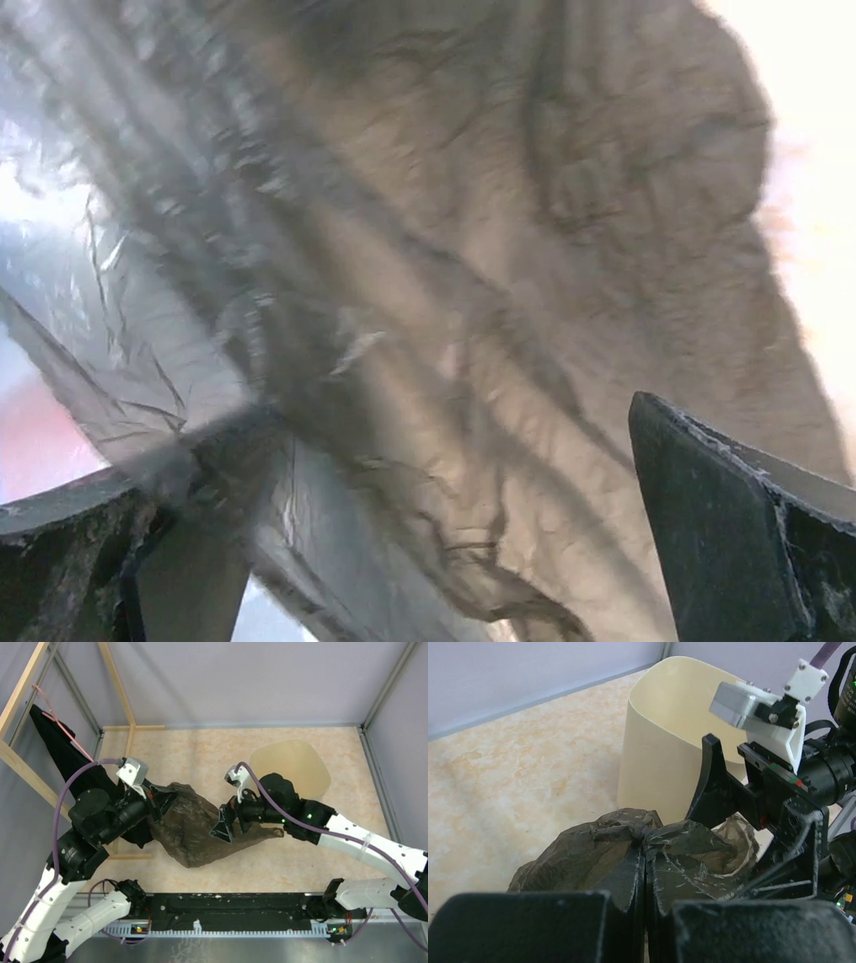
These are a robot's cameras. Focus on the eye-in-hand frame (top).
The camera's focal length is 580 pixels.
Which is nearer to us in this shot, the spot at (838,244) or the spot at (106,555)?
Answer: The spot at (106,555)
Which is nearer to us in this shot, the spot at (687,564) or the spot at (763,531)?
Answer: The spot at (763,531)
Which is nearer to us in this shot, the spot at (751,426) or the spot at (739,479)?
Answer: The spot at (739,479)
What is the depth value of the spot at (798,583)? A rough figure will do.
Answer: Approx. 7 centimetres
